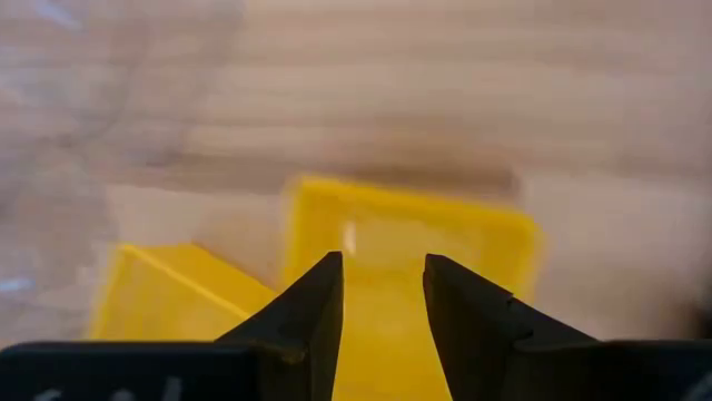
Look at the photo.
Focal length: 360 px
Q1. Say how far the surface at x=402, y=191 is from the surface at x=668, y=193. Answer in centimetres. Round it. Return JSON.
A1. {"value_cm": 14}

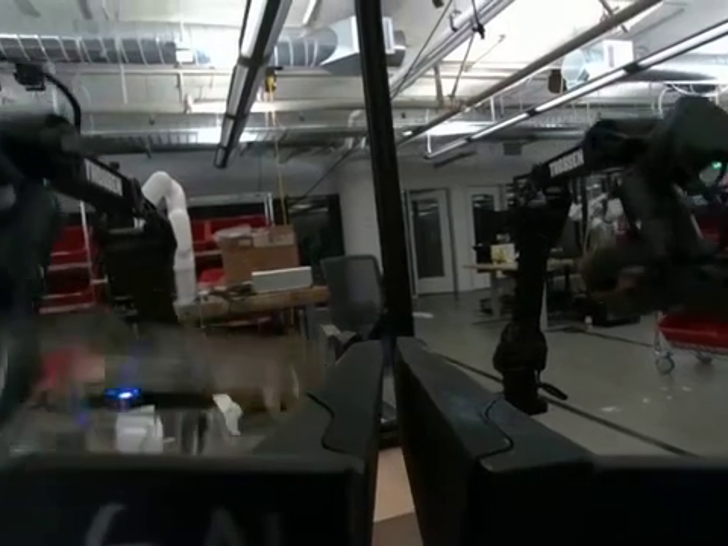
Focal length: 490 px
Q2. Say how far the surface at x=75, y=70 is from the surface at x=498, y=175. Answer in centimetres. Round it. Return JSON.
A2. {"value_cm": 431}

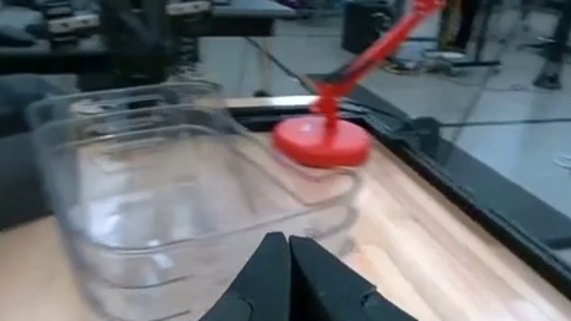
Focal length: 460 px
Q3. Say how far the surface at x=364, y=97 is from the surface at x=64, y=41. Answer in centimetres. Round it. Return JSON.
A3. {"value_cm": 318}

